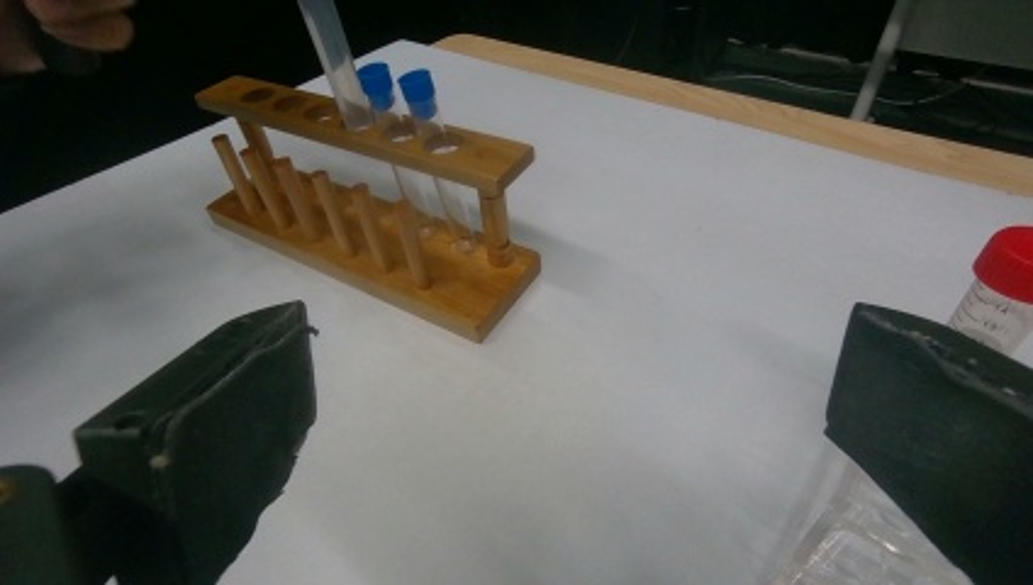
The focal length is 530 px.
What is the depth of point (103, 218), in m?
0.40
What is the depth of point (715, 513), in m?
0.22
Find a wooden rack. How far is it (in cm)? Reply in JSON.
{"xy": [349, 242], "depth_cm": 32.2}
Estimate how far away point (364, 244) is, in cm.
33.5
